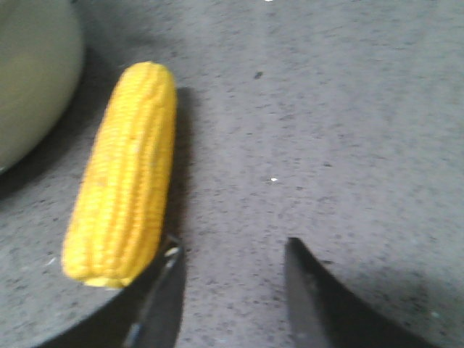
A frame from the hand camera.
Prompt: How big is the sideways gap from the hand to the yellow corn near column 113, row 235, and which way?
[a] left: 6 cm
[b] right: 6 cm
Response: a

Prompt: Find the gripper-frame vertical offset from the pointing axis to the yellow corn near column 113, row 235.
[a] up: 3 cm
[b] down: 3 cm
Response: b

